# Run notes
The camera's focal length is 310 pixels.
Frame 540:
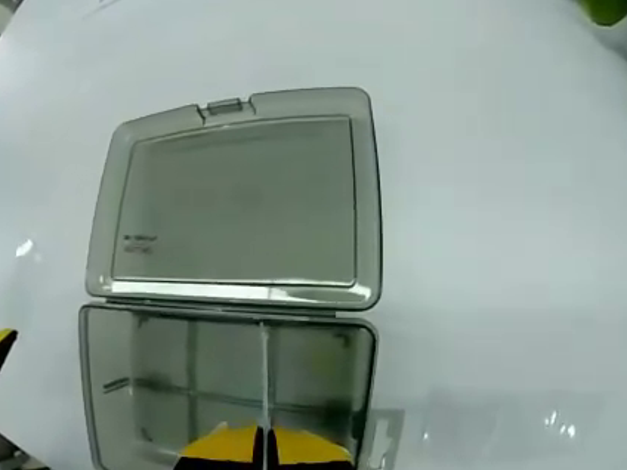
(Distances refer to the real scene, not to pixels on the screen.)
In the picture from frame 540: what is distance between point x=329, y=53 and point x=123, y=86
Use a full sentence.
The direct distance between point x=329, y=53 and point x=123, y=86 works out to 17.6 cm.

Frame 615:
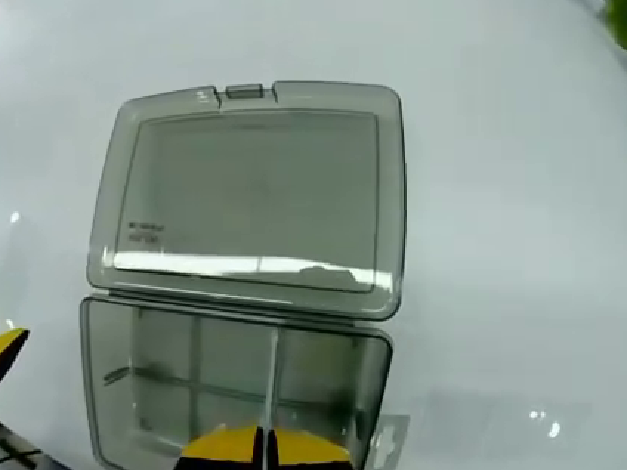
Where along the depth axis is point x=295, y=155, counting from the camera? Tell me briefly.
The camera sees point x=295, y=155 at a depth of 15.4 cm.

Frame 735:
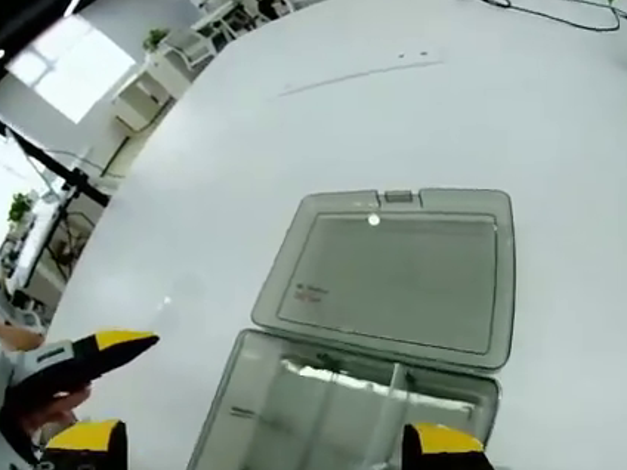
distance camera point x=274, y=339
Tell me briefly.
The camera is separated from point x=274, y=339 by 19.1 cm.

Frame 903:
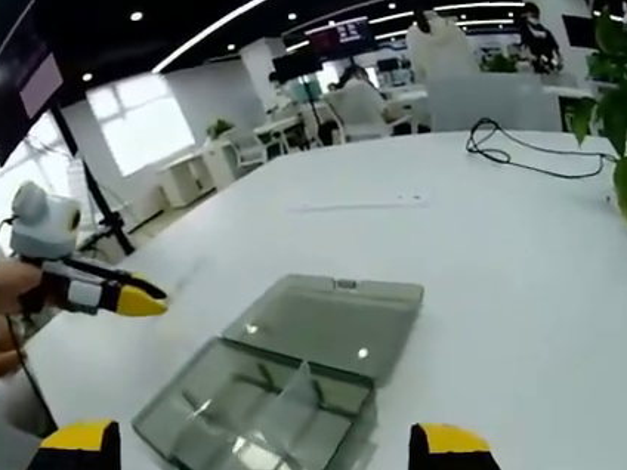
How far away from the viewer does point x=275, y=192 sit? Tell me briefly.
Point x=275, y=192 is at a depth of 82.1 cm.

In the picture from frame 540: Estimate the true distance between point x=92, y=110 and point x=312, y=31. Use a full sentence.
Taking depth into account, point x=92, y=110 and point x=312, y=31 are 20.2 cm apart.

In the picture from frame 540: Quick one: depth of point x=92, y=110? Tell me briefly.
Point x=92, y=110 is at a depth of 22.0 cm.

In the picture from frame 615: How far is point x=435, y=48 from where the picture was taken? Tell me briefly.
Point x=435, y=48 has a depth from the camera of 18.1 cm.

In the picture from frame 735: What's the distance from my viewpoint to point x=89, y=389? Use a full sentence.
Relative to the camera, point x=89, y=389 sits at a depth of 17.8 cm.

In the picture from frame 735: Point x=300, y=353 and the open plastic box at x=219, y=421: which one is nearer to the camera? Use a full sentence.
Comparing point x=300, y=353 and the open plastic box at x=219, y=421, the smaller distance from the camera belongs to the open plastic box at x=219, y=421.

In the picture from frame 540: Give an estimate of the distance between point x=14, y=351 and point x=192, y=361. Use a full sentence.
The vector from point x=14, y=351 to point x=192, y=361 has a length of 23.1 cm.

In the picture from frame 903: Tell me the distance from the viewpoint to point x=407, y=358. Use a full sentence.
Seen from the camera, point x=407, y=358 lies at a depth of 24.1 cm.

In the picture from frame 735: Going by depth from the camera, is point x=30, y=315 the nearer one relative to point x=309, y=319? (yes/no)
no

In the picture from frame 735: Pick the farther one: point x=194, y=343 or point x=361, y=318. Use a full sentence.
Checking point x=194, y=343 against point x=361, y=318, the farther from the camera turns out to be point x=194, y=343.

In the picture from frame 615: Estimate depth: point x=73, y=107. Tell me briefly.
The image puts point x=73, y=107 at a depth of 19.7 cm.

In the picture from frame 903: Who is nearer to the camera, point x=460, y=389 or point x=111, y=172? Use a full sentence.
Comparing point x=460, y=389 with point x=111, y=172, the nearer to the camera is point x=460, y=389.

